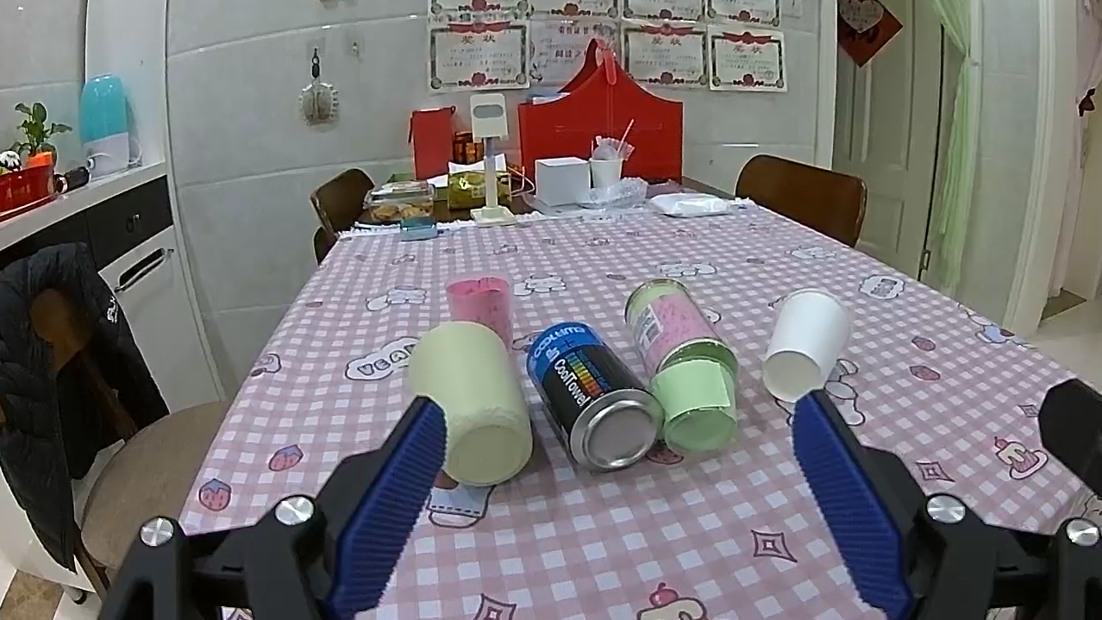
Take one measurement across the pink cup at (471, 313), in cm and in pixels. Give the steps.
Actual size ≈ 5.5 cm
Endpoints: (450, 313), (510, 313)
Size in pixels = 510 − 450 = 60 px
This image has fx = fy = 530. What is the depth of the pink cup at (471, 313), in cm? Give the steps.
Depth = focal length × actual size / size in pixels = 530 × 5.5 / 60 = 48.6 cm
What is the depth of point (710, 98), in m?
1.568
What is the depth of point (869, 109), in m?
2.319
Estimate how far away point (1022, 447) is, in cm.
31.3
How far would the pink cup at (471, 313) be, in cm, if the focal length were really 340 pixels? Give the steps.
Depth = focal length × actual size / size in pixels = 340 × 5.5 / 60 = 31.2 cm
